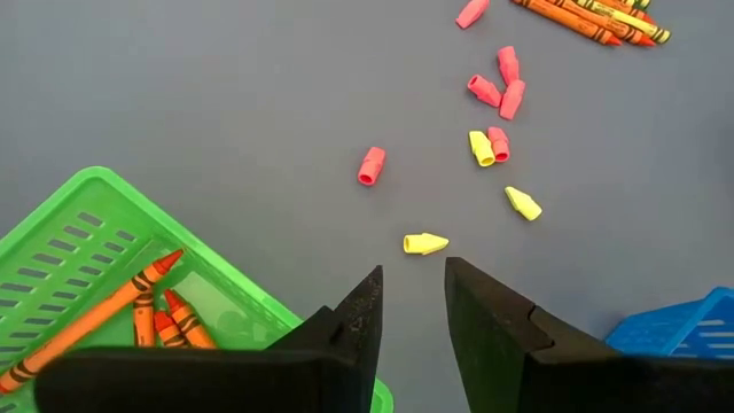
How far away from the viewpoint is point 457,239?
0.22 metres

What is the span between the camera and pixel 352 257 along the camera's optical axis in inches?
8.25

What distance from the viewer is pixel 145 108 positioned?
0.21 metres

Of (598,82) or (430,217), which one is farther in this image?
(598,82)

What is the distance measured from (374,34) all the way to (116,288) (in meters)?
0.21

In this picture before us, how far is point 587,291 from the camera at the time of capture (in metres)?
0.23

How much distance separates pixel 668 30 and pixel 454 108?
207mm

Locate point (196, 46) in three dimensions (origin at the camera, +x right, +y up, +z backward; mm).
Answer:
(-105, 99, -222)

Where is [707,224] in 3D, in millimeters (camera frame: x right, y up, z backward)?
(238, -10, -260)

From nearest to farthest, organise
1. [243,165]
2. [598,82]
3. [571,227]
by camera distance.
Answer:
1. [243,165]
2. [571,227]
3. [598,82]

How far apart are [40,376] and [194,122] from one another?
0.655 ft

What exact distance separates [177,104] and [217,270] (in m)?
0.12

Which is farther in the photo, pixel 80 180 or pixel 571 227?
pixel 571 227

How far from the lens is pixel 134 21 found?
0.718 ft

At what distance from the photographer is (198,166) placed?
206mm

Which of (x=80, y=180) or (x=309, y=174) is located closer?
(x=80, y=180)

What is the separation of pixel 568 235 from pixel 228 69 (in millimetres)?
235

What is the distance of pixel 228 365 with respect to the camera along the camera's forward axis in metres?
0.04

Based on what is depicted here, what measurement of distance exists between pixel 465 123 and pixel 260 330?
0.17 meters

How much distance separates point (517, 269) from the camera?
8.88 inches

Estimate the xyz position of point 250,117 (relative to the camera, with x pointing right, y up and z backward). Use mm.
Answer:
(-70, 54, -217)

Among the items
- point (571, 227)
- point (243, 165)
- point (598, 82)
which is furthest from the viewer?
point (598, 82)

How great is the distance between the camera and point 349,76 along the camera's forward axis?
23.5 cm
